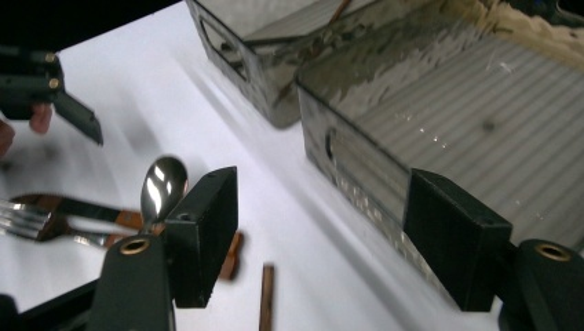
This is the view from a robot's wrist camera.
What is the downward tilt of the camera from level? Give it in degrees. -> 54
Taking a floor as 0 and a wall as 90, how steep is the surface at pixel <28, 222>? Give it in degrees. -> 10
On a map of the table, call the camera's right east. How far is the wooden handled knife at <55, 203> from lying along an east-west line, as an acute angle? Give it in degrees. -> 16
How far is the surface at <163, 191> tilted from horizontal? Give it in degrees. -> 32
